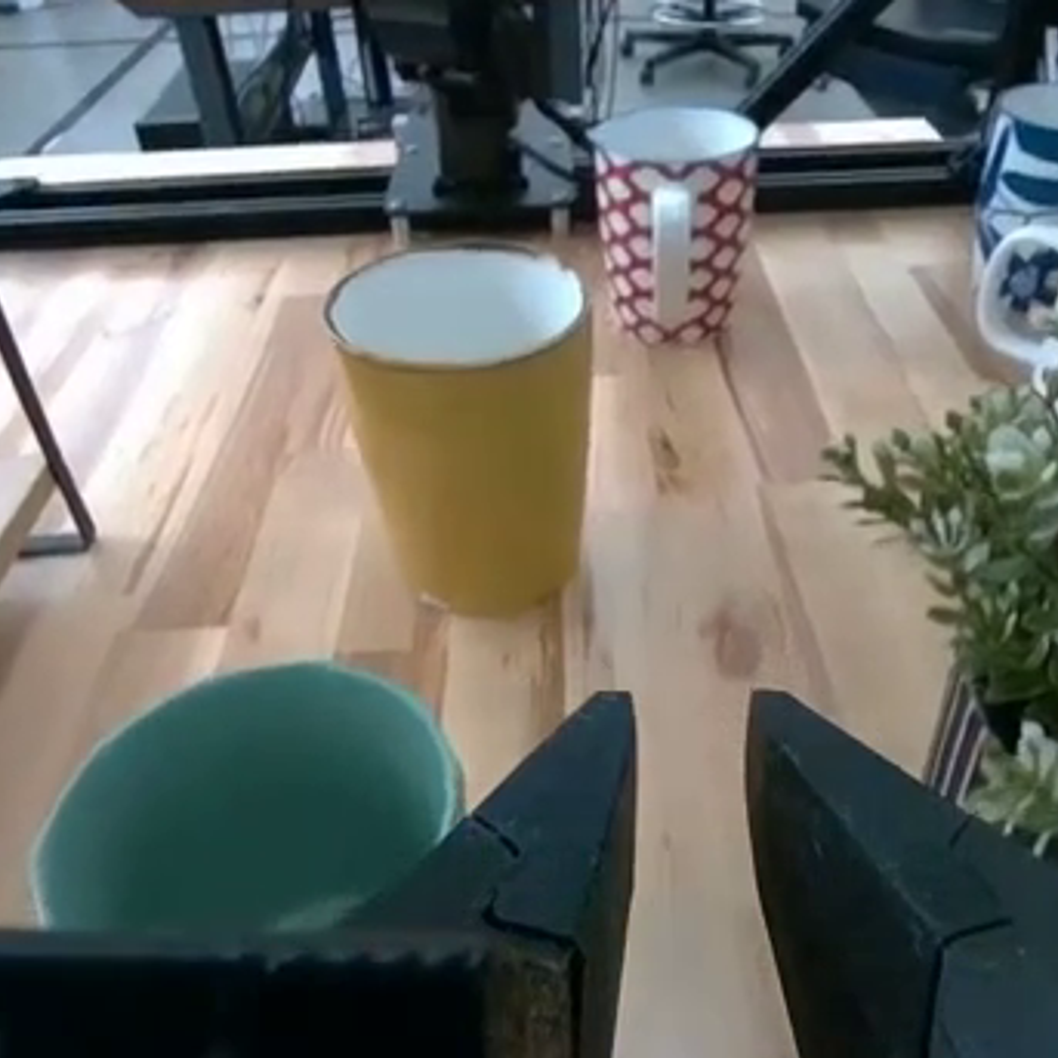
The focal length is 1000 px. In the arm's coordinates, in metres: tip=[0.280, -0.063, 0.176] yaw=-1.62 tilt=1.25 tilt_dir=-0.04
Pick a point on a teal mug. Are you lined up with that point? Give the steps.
Teal mug: at (251, 809)
Spot straight below the gripper: below the picture
Offset right in the picture ≈ -0.105 m
Offset up in the picture ≈ 0.087 m
Picture right, in the arm's axes = (cos(yaw), sin(yaw)) = (cos(-1.62), sin(-1.62)) = (-0.049, -0.999)
Picture up, in the arm's axes = (-sin(yaw), cos(yaw)) = (0.999, -0.049)
Move = offset right · picture right + offset up · picture up = -0.105 · (-0.049, -0.999) + 0.087 · (0.999, -0.049) = (0.092, 0.101) m
Target = tip + move = (0.280, -0.063) + (0.092, 0.101) = (0.372, 0.038) m
Distance to move = √(0.092² + 0.101²) = 0.137 m
Lined up (within 0.02 m)? 0.137 ≥ 0.02, so no
